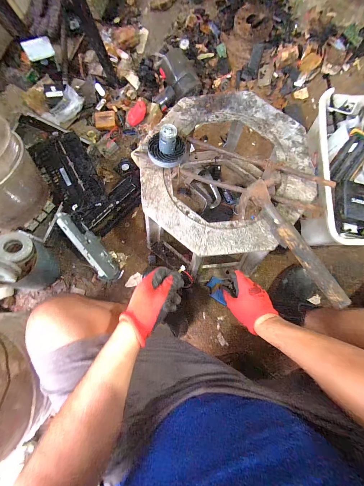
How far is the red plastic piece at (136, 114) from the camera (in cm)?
86.3
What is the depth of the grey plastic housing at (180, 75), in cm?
84.3
